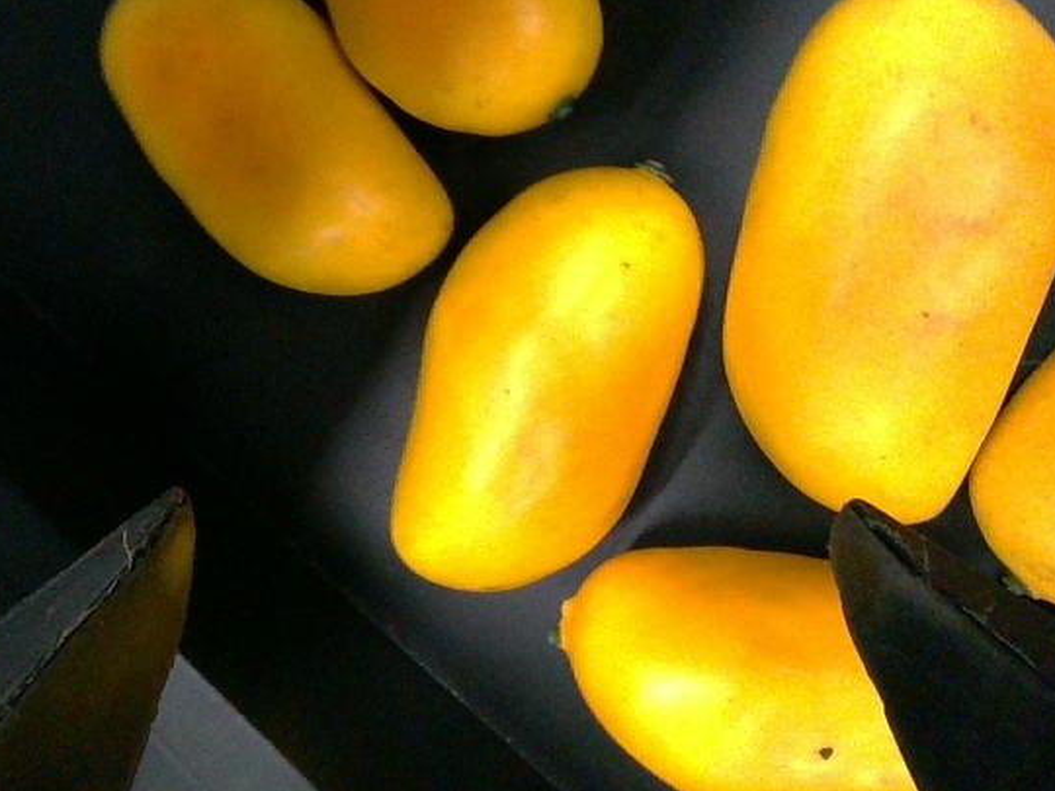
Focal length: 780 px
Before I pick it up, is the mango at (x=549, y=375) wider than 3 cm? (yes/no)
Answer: Yes
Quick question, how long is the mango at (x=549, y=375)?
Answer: Looks like 11.1 cm.
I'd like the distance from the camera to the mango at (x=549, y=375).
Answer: 17.8 cm, roughly.
